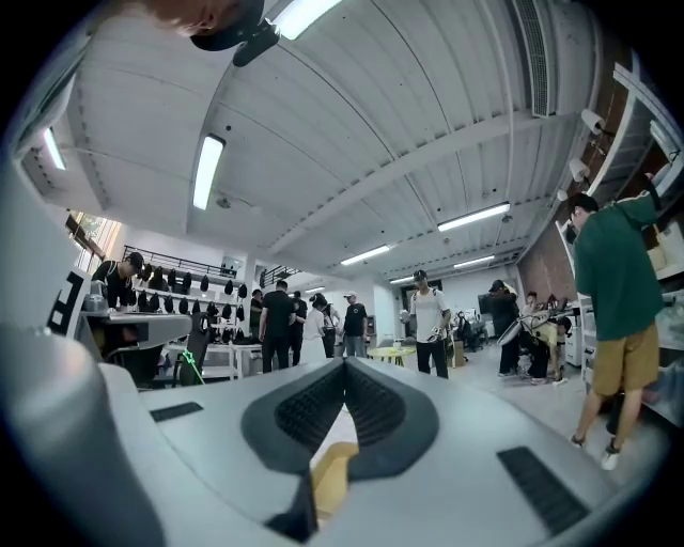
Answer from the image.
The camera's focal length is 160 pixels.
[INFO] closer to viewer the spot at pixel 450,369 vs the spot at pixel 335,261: the spot at pixel 450,369
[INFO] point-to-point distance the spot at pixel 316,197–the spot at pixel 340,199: 0.38 m
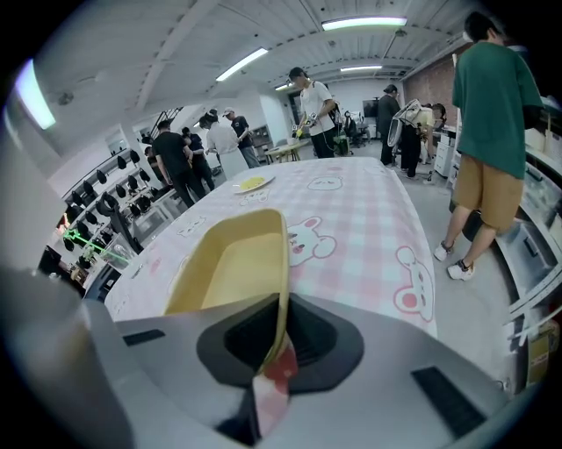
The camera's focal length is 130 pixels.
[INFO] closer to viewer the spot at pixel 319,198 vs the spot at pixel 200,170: the spot at pixel 319,198
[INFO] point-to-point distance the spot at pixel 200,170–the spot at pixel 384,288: 3.91 m
